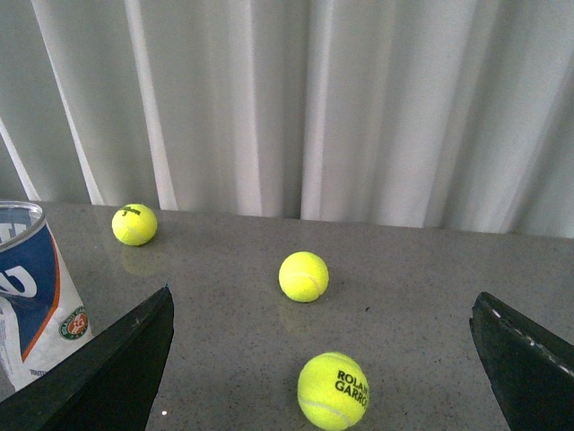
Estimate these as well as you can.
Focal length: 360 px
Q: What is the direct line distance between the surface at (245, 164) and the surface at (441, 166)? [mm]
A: 349 millimeters
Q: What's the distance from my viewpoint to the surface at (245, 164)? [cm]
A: 64.6 centimeters
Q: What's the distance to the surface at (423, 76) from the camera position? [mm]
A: 542 millimeters
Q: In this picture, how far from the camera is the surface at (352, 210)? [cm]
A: 69.7 centimeters
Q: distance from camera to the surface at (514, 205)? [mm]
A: 648 millimeters
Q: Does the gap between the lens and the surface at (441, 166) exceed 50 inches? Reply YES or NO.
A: NO
